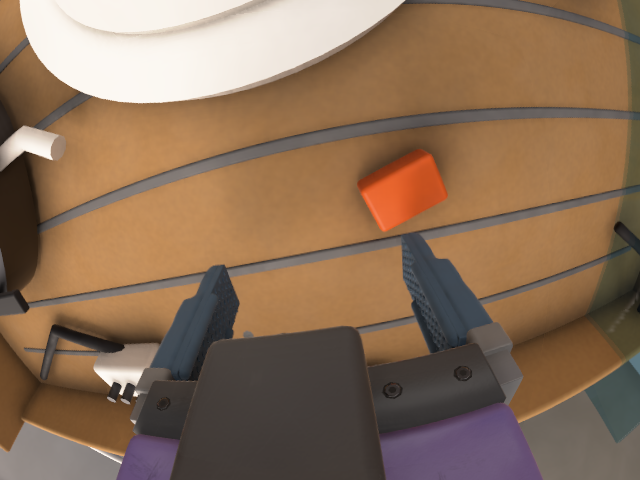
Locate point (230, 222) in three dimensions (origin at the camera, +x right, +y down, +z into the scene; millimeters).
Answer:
(-57, -11, 181)

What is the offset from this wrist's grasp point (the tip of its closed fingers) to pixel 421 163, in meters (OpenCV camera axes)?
(0.057, -0.058, -0.011)

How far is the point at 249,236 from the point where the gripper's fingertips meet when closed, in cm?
5.5

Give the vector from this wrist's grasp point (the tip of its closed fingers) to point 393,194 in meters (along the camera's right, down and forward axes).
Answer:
(0.042, -0.042, -0.003)

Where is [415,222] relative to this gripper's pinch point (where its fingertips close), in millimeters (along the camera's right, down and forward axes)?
(65, -28, 27)

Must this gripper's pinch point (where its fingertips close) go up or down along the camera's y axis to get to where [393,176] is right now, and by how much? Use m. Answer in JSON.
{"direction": "up", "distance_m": 0.051}

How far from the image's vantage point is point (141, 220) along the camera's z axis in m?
0.178

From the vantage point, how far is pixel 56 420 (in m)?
0.238

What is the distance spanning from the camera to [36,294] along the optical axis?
209mm

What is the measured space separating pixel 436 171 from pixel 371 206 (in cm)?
4.1

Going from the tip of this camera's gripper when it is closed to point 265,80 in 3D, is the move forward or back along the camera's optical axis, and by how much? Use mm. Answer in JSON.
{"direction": "back", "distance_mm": 31}

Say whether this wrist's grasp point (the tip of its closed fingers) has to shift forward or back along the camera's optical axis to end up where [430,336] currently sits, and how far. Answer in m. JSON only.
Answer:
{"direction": "back", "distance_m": 0.045}

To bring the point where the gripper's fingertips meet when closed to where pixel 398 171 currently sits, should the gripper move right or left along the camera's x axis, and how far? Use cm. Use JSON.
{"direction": "right", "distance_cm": 4.4}

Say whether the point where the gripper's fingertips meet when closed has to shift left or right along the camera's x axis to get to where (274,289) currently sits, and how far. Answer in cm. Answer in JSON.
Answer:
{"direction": "left", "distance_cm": 3.0}

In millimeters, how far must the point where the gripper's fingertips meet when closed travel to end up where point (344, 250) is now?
39

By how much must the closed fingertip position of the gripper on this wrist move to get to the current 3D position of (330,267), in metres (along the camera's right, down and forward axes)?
(0.010, 0.002, 0.041)

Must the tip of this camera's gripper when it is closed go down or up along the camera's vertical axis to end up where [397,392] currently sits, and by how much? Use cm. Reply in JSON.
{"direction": "down", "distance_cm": 1.8}

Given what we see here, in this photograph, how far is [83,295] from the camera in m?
0.206

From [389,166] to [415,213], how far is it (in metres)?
0.030

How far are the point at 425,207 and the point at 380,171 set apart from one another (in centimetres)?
3.3
